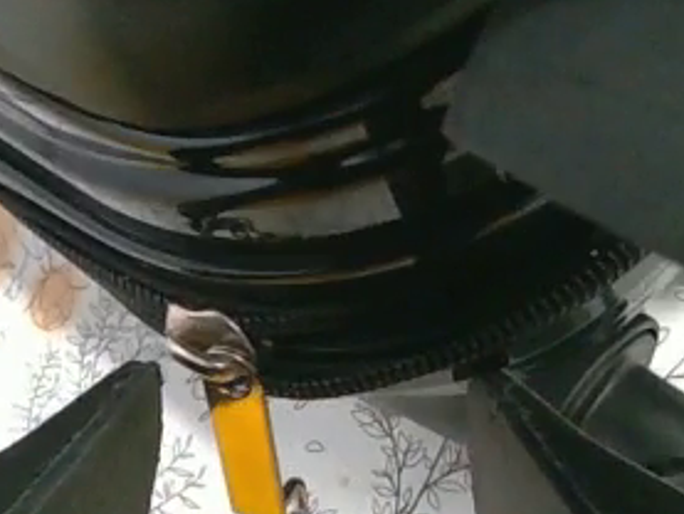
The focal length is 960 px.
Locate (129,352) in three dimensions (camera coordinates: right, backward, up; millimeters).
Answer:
(-65, -291, -28)

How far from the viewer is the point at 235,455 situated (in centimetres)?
14.8

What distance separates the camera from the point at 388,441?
253mm

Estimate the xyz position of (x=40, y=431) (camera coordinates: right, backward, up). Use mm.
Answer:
(-36, -114, -20)

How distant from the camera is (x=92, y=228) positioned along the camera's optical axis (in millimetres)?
134

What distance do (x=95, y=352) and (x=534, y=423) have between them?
0.205 m

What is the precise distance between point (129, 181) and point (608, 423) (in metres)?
0.120

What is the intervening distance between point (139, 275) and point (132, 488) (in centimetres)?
2.9

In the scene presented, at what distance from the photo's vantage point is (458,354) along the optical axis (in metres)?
0.127

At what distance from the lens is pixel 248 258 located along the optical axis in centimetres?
12.1

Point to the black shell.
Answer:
(159, 28)

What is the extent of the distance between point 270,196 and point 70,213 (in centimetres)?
4.0

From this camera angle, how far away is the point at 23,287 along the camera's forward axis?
316 mm

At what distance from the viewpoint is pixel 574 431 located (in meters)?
0.114

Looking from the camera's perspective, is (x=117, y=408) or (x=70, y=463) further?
(x=117, y=408)

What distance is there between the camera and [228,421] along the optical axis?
0.471 ft
